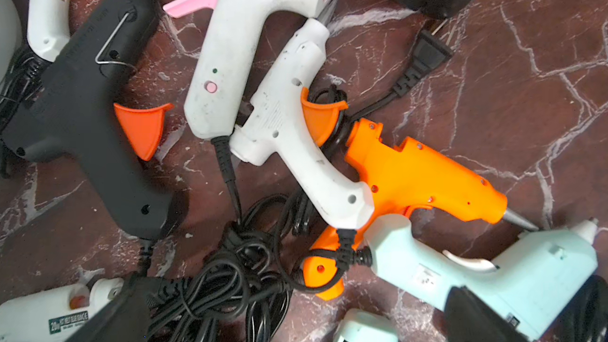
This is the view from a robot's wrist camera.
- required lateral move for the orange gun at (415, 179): right
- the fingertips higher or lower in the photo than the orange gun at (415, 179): lower
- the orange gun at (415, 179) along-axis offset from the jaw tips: 10.4 cm
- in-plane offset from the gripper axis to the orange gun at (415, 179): right 7.6 cm; down 3.0 cm
